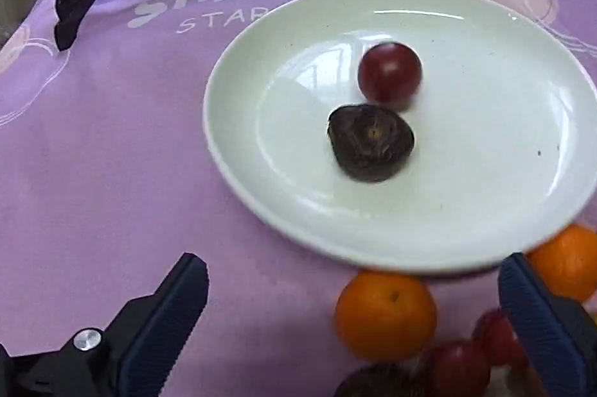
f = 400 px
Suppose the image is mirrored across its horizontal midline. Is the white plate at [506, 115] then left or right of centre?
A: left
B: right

B

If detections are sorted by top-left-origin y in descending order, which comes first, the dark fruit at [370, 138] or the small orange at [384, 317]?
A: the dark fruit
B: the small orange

B

